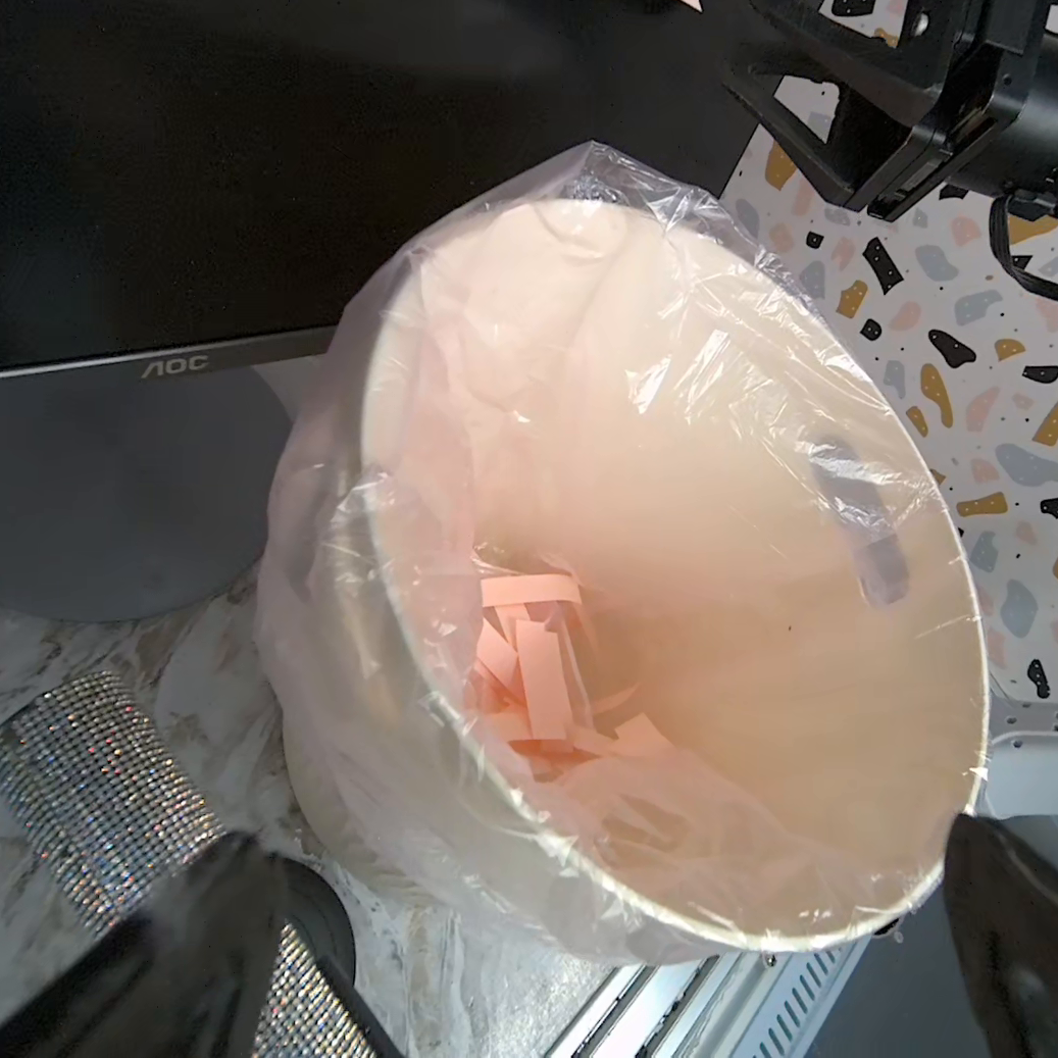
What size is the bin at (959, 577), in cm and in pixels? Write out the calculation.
True size ≈ 26.7 cm
Edges: (517, 915), (773, 255)
Apparent size = √((773 − 517)² + (915 − 255)²) = 708 px
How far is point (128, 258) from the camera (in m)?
0.225
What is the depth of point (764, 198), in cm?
78.9
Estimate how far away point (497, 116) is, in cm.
27.3
